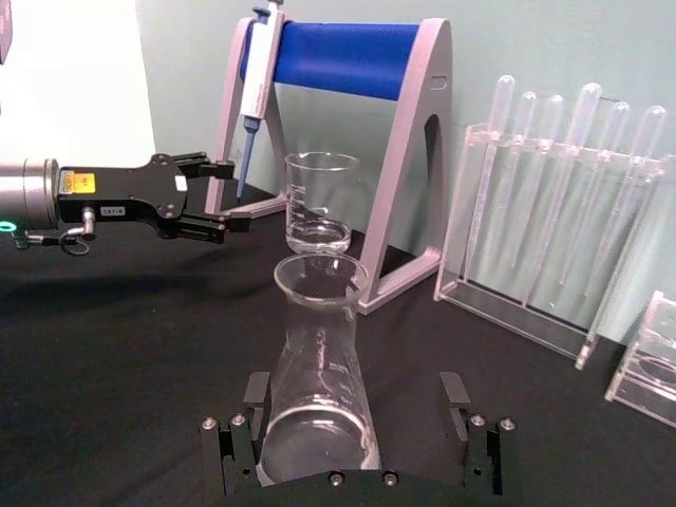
Input: Please tell me the depth of pixel column 58, row 214 as seen from the camera. [m]
Output: Approximately 0.325 m.
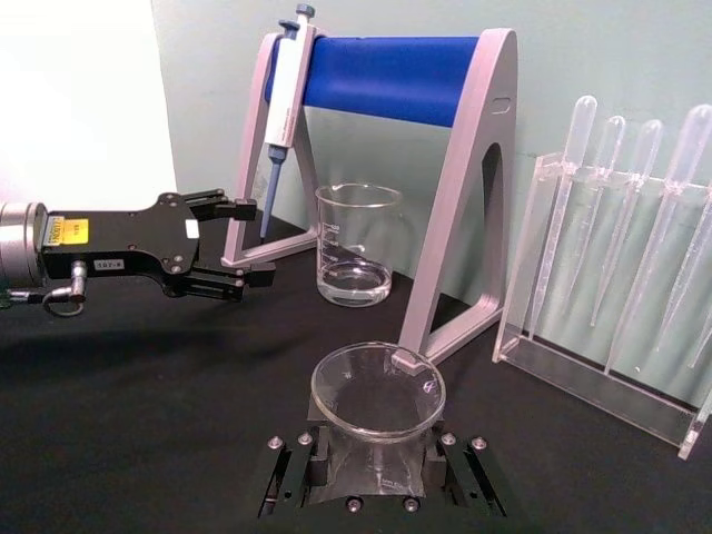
Input: Please tell me the depth of pixel column 659, row 337 as seen from the camera. [m]
Output: Approximately 0.369 m.
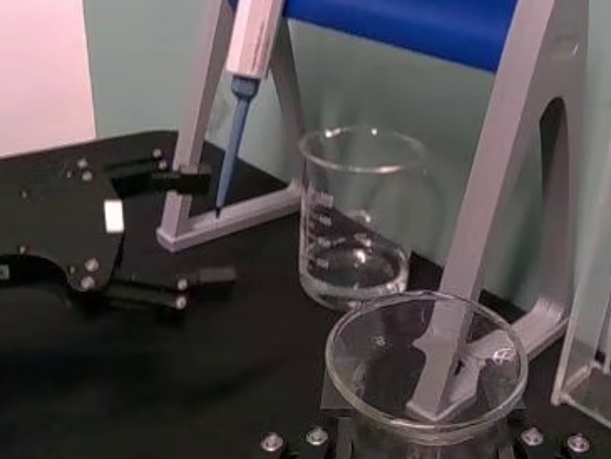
Input: Please tell me the depth of pixel column 575, row 381 as seen from the camera. [m]
Output: Approximately 0.415 m.
